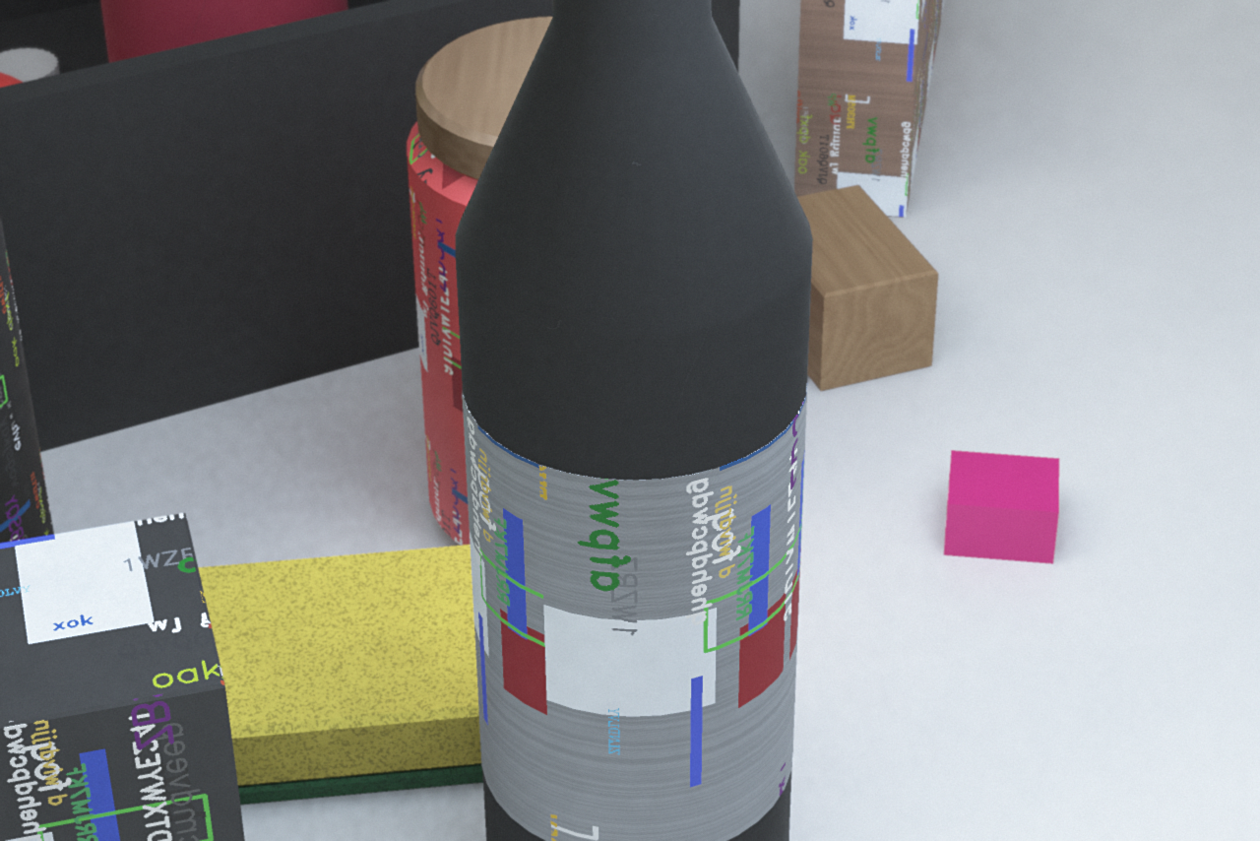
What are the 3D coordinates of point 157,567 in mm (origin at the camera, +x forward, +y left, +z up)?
(605, 109, -34)

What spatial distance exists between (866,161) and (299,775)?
0.341 metres

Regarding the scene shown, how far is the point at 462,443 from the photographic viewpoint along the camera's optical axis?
738 mm

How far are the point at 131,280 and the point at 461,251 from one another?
272 mm

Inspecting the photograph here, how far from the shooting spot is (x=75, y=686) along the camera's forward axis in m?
0.571

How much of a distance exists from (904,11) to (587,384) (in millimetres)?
381

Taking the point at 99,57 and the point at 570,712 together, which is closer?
the point at 570,712

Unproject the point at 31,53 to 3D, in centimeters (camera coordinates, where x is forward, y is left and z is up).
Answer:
(100.0, 22.8, 14.0)

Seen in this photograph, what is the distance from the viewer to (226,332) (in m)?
0.820

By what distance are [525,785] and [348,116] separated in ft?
0.877

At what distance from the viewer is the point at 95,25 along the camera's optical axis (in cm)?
104.3

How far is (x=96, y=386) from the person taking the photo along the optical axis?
80.8 cm

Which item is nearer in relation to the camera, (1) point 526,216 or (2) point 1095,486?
(1) point 526,216

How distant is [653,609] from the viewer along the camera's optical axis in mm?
566

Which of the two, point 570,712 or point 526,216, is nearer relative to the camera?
point 526,216

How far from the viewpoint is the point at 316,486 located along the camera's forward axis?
796 mm

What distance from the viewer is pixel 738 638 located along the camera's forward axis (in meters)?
0.580
